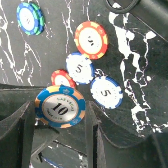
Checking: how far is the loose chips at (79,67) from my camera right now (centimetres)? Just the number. 22.8
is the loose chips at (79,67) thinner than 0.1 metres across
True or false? true
